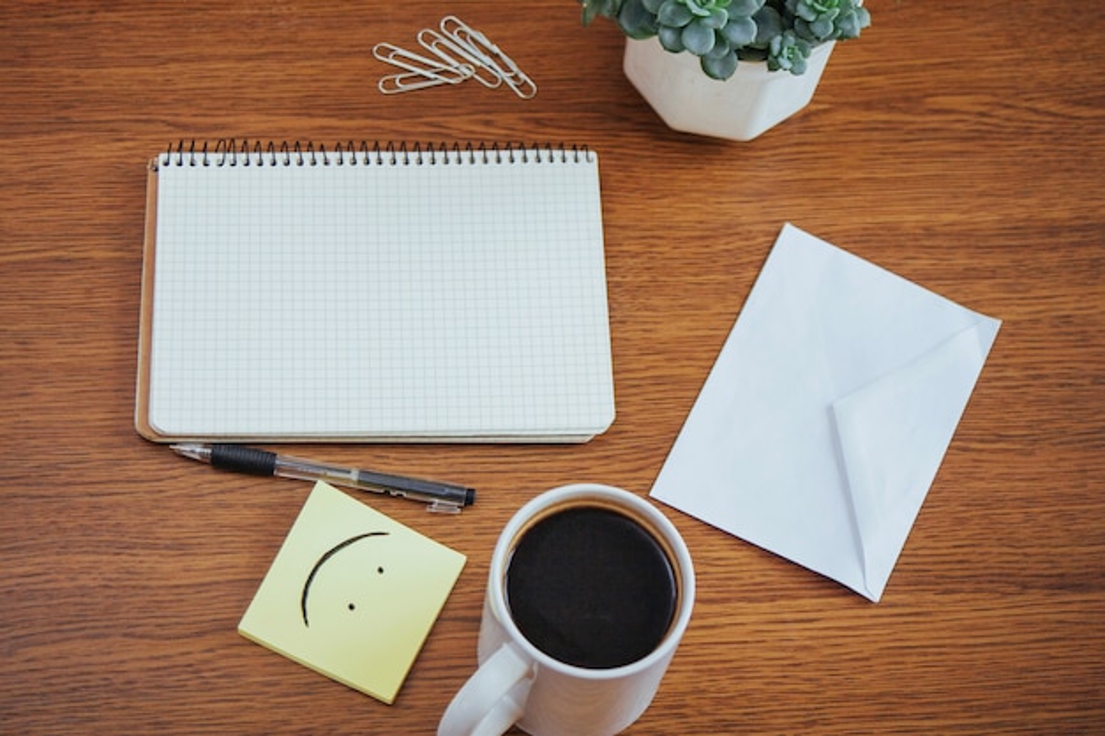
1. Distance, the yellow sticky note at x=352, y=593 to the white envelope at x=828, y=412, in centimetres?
roughly 24.5 centimetres
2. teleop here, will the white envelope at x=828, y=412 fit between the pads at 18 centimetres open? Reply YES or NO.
YES
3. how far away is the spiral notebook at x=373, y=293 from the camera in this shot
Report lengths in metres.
roughly 0.920 metres
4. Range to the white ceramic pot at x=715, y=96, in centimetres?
roughly 94.8 centimetres
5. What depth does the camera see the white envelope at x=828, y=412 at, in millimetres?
roughly 920 millimetres
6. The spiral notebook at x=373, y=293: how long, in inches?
roughly 8.8 inches
